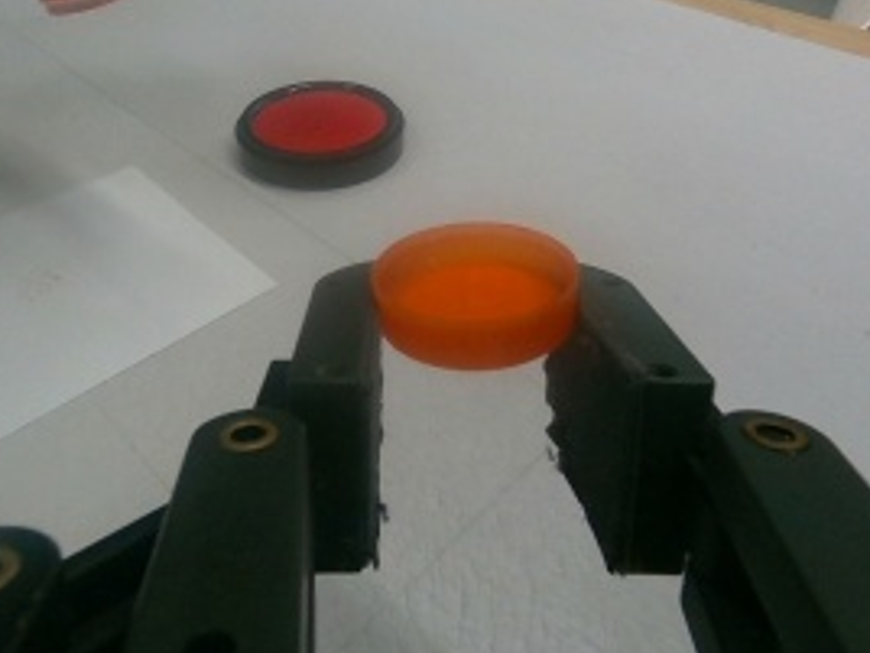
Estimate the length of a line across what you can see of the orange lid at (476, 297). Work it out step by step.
Real span ≈ 2.7 cm
Opposite edges: (374, 297), (576, 297)
Apparent span = 576 - 374 = 202 px
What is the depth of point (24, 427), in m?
0.189
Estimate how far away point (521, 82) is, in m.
0.342
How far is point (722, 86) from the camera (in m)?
0.337
